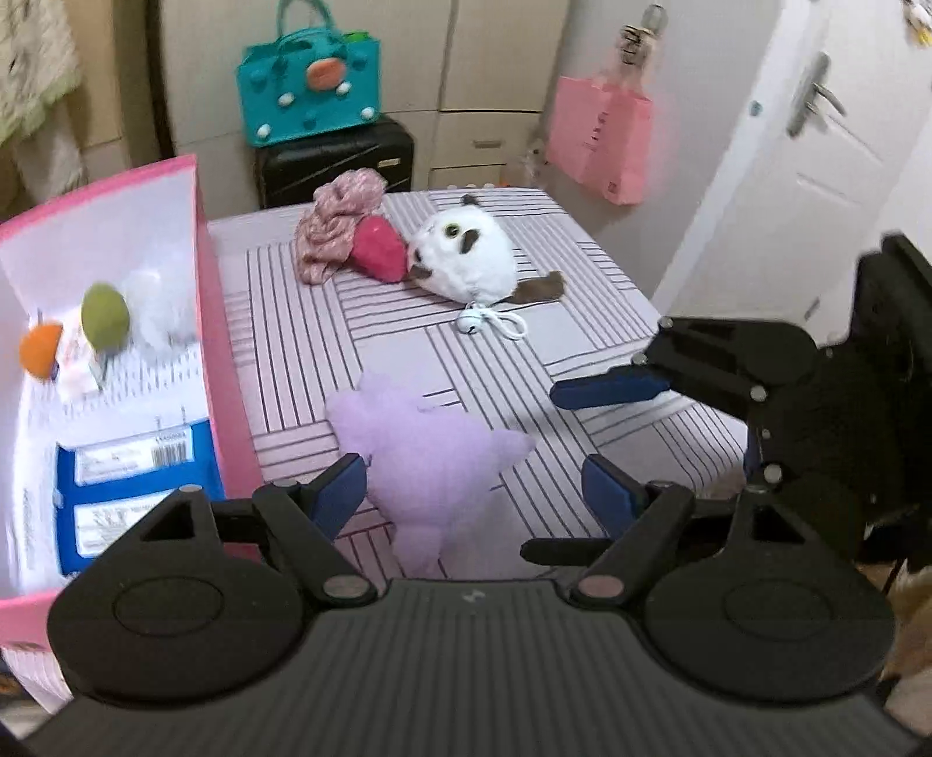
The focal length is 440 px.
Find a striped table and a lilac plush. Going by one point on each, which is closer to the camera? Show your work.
Striped table: pixel (583, 268), depth ≈ 41.5 cm
Lilac plush: pixel (431, 460), depth ≈ 22.6 cm
Depths: 22.6 < 41.5
Closer to the camera: lilac plush
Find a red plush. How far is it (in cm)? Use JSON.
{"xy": [379, 251], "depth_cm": 32.2}
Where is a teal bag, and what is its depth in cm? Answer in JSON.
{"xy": [309, 88], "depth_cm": 70.3}
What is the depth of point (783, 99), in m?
0.584
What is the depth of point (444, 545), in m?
0.221
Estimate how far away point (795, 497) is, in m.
0.119
